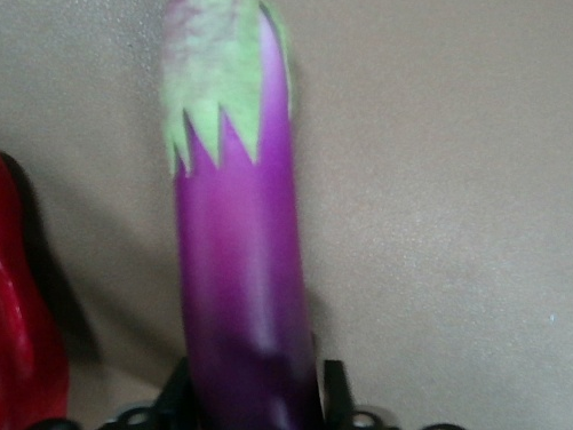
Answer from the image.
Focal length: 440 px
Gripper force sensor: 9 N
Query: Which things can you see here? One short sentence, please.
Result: I can see a purple eggplant, part of a shiny red object, and black gripper parts on a greyish-beige surface.
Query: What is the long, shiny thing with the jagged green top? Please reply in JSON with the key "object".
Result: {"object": "eggplant"}
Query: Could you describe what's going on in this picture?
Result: A glossy purple eggplant with a green cap lies on a plain greyish-beige surface, with its lower end near the black gripper parts at the bottom of the view. Part of a shiny red object shows at the left edge, casting a dark shadow.
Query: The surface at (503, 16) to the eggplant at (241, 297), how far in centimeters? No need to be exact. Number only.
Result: 13
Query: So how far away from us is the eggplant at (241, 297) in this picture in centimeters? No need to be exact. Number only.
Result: 12
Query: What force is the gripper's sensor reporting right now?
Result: 9 N
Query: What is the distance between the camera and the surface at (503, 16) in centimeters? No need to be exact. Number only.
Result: 15
